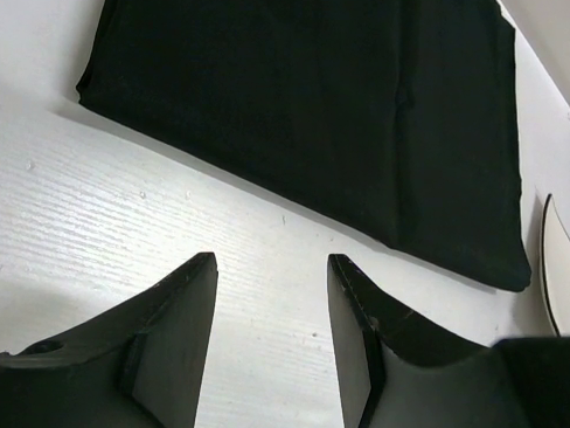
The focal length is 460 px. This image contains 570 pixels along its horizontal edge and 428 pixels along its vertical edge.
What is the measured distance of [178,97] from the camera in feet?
0.707

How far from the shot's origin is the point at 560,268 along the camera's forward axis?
1.941ft

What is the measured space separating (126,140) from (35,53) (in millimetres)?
50

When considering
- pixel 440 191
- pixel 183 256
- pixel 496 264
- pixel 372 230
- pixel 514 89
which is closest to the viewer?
pixel 183 256

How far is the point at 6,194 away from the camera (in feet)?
0.583

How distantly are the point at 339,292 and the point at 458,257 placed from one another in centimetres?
29.5

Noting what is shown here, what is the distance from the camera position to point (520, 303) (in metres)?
0.490

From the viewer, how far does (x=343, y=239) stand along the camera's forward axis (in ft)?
1.008

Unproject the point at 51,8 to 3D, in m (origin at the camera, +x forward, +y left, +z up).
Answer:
(0.198, 0.101, 0.089)

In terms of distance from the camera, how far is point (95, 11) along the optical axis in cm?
21.1

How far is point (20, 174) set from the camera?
0.182m

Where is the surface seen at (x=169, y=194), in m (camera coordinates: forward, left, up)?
(0.225, 0.056, 0.009)

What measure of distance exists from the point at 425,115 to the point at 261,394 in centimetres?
25.9

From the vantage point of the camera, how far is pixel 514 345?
0.035 m

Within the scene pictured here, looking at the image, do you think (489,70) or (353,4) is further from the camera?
(489,70)

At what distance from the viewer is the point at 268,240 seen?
26.3cm

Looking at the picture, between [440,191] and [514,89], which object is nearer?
[440,191]

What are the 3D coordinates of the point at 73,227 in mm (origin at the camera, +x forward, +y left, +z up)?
(193, 89, -6)

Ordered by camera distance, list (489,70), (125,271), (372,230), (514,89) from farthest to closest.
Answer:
(514,89), (489,70), (372,230), (125,271)

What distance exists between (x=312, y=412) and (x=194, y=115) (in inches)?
7.14

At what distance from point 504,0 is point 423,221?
0.442 metres

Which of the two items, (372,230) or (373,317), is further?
(372,230)

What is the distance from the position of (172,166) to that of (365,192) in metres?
0.134
